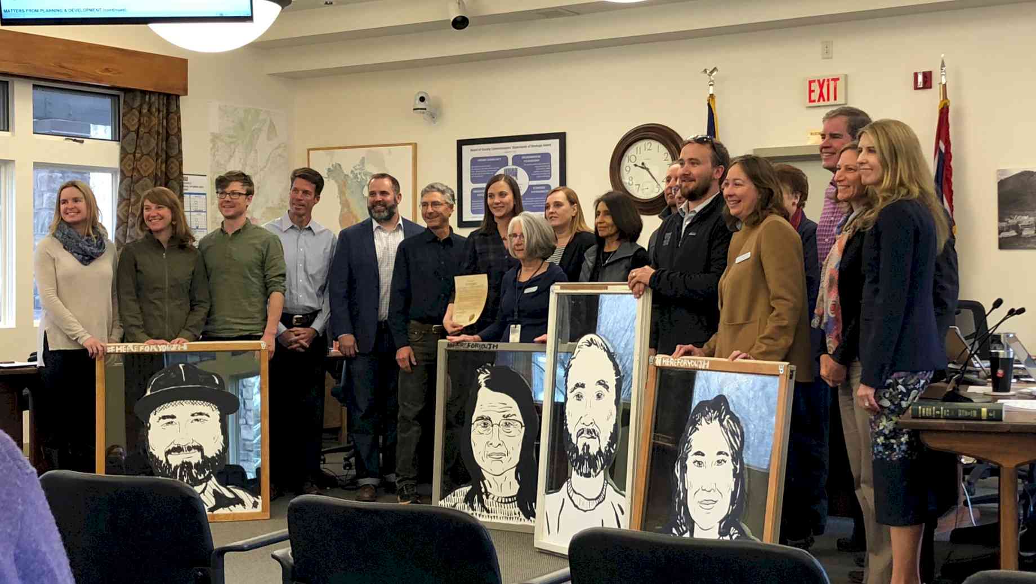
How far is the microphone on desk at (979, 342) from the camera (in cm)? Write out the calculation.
Edge pixels: (1025, 308), (949, 389)
Real size: about 41.6 cm
Apparent size = sqrt((1025 - 949)^2 + (389 - 308)^2) = 111 px
Focal length: about 1050 px
Depth = focal length * real size / apparent size = 1050 * 41.6 / 111 = 393.5 cm
